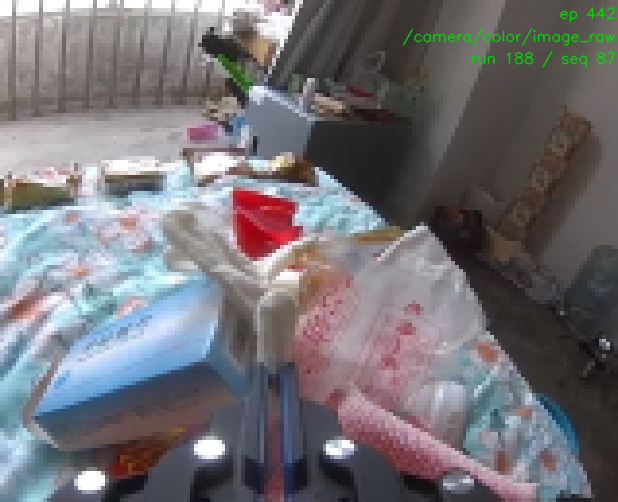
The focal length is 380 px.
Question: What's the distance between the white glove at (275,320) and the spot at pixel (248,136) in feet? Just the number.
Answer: 4.4

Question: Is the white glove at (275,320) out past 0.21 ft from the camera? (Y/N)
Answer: Y

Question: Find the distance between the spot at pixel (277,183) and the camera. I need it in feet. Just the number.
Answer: 1.6

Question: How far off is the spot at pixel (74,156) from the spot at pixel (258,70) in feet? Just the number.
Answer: 3.0

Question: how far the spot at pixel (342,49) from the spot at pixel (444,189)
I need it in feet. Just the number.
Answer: 2.5

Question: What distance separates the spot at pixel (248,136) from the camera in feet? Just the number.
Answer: 4.5

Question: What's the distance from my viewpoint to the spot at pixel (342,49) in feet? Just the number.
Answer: 4.6

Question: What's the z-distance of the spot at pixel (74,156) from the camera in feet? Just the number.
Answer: 4.5

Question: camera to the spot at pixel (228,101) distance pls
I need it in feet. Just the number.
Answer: 7.0

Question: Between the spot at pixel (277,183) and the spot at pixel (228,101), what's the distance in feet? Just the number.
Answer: 6.2

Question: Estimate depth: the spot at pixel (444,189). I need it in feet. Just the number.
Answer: 5.5

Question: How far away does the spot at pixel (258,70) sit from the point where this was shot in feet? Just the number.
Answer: 5.4

